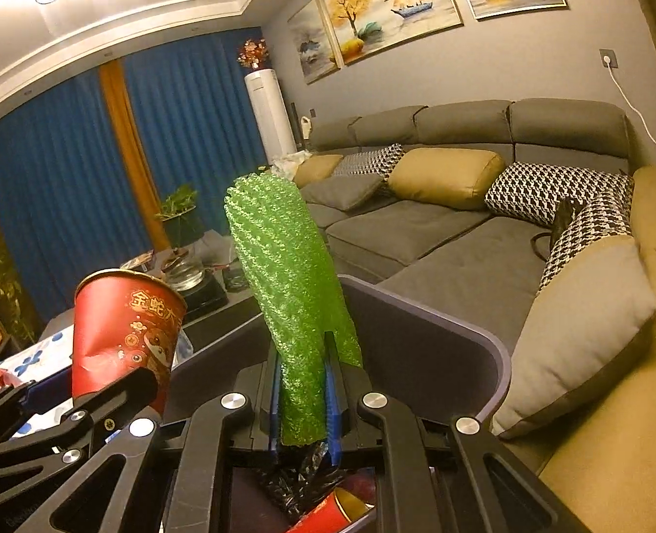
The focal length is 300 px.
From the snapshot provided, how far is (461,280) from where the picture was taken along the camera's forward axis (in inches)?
31.30

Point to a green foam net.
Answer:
(292, 283)

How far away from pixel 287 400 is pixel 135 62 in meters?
3.707

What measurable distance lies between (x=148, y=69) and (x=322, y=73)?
190.5 cm

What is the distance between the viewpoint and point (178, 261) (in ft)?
2.924

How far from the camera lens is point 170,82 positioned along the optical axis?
250.7 cm

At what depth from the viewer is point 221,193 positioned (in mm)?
3188

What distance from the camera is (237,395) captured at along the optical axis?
7.6 centimetres

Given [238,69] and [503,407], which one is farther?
[238,69]

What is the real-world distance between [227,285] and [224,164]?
2.511 metres

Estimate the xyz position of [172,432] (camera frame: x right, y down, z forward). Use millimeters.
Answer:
(-41, 45, 65)

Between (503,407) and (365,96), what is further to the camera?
(365,96)

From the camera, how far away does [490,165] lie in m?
1.210

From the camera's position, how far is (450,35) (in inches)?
51.38

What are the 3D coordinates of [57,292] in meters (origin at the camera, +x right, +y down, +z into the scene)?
(-2.965, 0.275, 2.329)

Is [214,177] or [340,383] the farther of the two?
[214,177]

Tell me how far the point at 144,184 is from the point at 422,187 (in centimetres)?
273.4

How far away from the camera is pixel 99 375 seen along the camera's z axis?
0.342 ft
